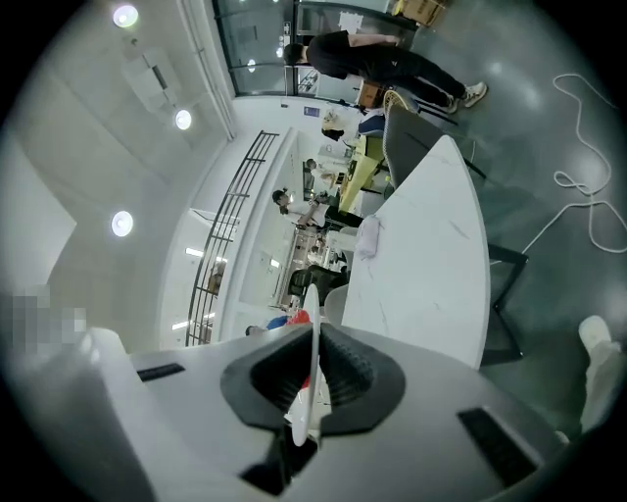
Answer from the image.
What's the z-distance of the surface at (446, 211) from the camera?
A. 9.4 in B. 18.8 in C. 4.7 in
A

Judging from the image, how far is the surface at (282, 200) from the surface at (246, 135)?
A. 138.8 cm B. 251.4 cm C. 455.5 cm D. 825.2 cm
C

